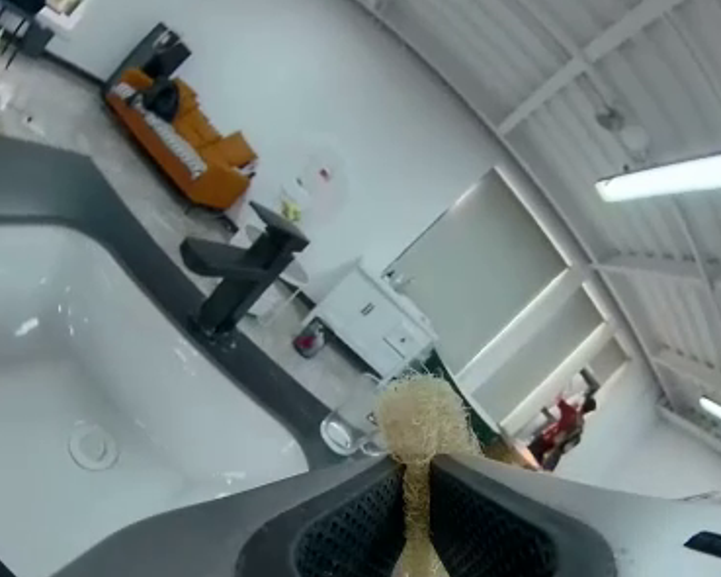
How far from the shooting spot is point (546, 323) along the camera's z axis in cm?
315.9

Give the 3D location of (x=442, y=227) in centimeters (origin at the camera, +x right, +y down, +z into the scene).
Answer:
(86.8, -66.4, 307.8)

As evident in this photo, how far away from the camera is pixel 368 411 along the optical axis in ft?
1.174

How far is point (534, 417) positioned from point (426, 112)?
3.917 m

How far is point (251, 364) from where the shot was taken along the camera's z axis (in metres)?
0.409

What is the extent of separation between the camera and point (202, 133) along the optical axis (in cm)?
272.9

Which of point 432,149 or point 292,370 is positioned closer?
point 292,370

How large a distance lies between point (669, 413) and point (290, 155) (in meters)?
6.297

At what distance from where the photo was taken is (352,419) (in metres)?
0.367

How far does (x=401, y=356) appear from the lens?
266.3 cm

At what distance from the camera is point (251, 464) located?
27.5cm

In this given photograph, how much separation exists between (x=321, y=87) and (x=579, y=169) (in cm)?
270.9

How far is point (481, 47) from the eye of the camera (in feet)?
6.968

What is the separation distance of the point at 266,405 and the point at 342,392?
2002 mm

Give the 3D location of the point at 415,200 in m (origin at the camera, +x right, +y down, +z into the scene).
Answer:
(0.553, -0.926, 3.006)

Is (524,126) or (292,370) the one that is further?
(524,126)

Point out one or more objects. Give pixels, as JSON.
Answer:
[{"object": "straw-coloured scrubber", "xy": [421, 425]}]
